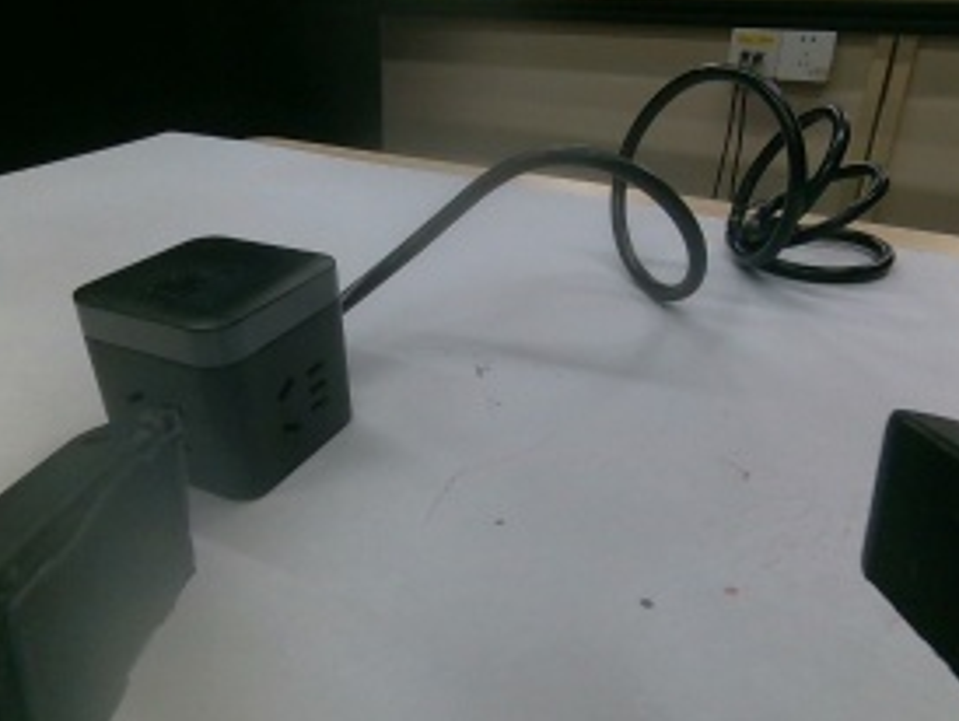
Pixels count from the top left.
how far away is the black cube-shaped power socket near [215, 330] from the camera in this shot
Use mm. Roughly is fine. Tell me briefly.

The black cube-shaped power socket near [215, 330] is at a depth of 195mm.

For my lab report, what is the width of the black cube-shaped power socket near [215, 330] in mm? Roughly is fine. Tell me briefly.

The width across the black cube-shaped power socket near [215, 330] works out to 72mm.

